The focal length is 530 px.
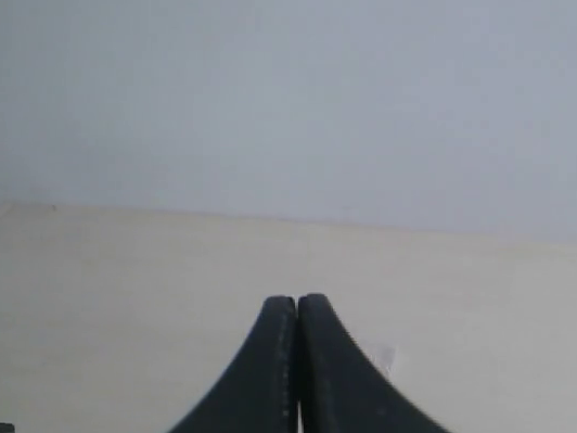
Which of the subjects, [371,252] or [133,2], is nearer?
[133,2]

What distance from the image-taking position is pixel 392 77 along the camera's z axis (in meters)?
0.721

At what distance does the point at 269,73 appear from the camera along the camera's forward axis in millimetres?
775

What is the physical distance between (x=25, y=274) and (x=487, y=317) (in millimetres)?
770

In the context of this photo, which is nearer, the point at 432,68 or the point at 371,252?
the point at 432,68

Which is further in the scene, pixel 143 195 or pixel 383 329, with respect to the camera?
pixel 143 195

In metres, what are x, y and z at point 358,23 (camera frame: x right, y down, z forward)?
(0.091, -0.250, 0.682)

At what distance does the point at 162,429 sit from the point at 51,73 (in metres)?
0.602

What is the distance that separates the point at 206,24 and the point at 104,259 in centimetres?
45.9

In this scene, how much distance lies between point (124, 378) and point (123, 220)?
35.9cm

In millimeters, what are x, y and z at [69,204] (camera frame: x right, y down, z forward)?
(-450, -25, 1107)

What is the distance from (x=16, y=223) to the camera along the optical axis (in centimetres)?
108.2

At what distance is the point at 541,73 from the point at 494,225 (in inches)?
10.58

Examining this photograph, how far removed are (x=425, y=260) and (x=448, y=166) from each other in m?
0.153

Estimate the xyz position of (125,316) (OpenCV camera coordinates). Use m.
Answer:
(-0.255, 0.155, 0.849)

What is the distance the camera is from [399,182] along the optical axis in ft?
2.774

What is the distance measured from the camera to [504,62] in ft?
2.174

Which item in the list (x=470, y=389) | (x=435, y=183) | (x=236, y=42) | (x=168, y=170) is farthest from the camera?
(x=168, y=170)

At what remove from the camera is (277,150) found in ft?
2.860

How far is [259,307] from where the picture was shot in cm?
82.4

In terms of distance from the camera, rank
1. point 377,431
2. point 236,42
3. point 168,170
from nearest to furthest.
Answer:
point 377,431, point 236,42, point 168,170

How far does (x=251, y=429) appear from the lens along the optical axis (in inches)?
2.79

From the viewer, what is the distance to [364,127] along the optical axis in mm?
791
